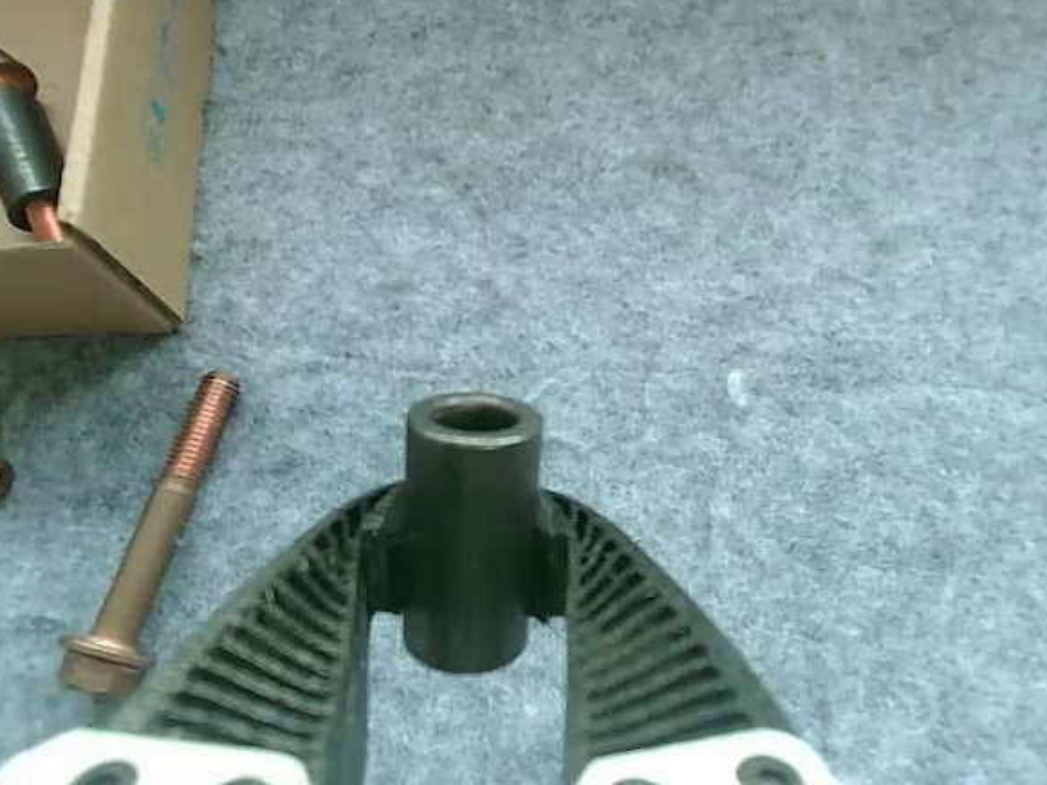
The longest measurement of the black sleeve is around 38 millimetres.
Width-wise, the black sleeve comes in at 21 millimetres.
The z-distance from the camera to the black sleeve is 107 millimetres.
